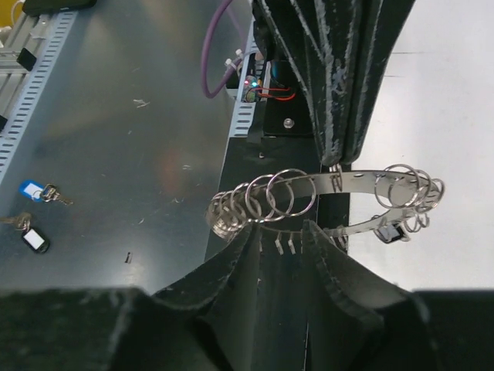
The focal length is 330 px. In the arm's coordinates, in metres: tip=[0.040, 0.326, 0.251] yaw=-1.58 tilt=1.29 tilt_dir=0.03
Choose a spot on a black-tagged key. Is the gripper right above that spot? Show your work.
Black-tagged key: at (34, 239)
Going straight down, the gripper lands at: (313, 289)
Offset right in the picture ≈ -0.361 m
Offset up in the picture ≈ 0.069 m
Picture right, in the arm's axes = (cos(yaw), sin(yaw)) = (cos(-1.58), sin(-1.58)) = (-0.009, -1.000)
Picture up, in the arm's axes = (-sin(yaw), cos(yaw)) = (1.000, -0.009)
Move = offset right · picture right + offset up · picture up = -0.361 · (-0.009, -1.000) + 0.069 · (1.000, -0.009) = (0.072, 0.360) m
New position = tip + move = (0.040, 0.326) + (0.072, 0.360) = (0.112, 0.686) m
Length of the move = √(0.072² + 0.360²) = 0.367 m
Lined up (within 0.02 m)? 0.367 ≥ 0.02, so no
